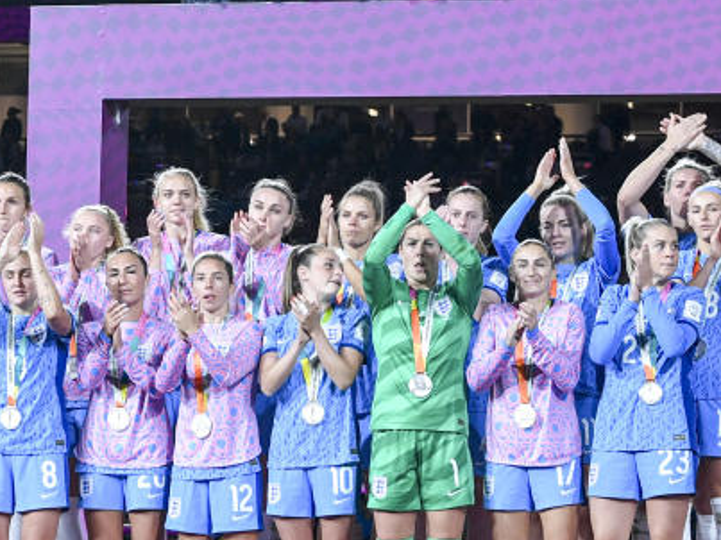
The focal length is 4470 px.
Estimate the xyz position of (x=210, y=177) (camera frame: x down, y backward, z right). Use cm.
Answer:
(-90, -4365, -147)

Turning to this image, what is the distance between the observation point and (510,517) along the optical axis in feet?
52.0

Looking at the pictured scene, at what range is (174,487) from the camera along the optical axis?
15818mm

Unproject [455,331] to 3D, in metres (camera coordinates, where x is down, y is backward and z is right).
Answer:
(0.21, -15.53, 0.33)

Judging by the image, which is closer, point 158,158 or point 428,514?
point 428,514

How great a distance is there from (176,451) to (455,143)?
87.7ft

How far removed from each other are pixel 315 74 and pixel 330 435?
8.49 feet

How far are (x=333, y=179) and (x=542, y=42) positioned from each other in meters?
24.7

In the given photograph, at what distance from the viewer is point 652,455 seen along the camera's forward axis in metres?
15.6

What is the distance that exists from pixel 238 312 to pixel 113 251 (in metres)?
0.51

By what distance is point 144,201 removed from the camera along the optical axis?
44419mm

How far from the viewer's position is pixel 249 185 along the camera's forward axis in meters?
42.6

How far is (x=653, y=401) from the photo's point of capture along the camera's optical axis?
51.2 ft

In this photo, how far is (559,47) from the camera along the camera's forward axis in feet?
58.1

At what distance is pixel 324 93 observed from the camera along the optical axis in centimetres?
1803

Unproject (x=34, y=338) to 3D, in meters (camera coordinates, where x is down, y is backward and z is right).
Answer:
(0.25, -16.04, -1.17)

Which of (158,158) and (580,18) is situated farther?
(158,158)

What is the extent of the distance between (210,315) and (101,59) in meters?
2.83

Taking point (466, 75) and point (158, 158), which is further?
point (158, 158)

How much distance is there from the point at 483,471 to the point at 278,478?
0.79m

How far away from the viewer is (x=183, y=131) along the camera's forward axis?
4481 centimetres
